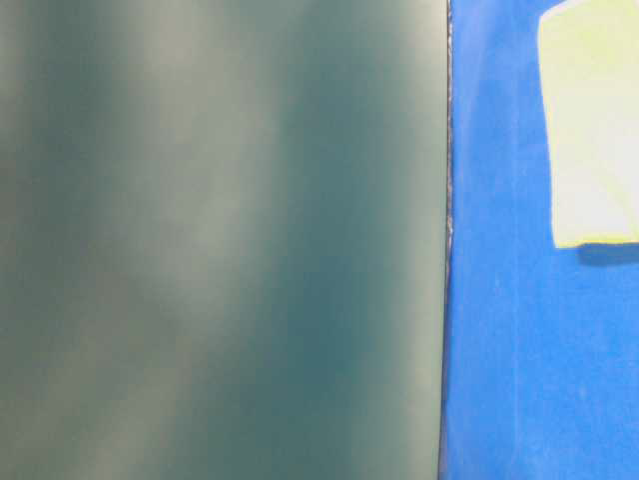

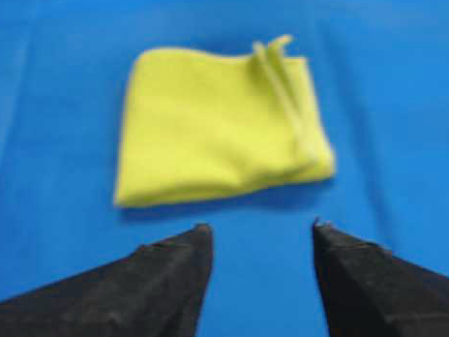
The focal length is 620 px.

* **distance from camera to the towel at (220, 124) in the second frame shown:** 455 mm
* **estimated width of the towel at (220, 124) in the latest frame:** 149 mm
